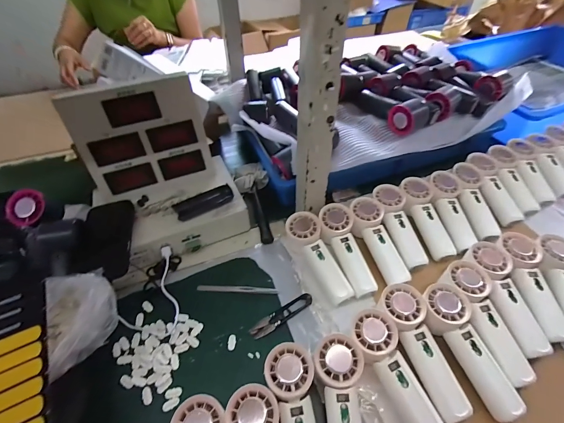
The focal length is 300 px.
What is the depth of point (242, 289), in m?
0.468
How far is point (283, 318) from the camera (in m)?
0.434
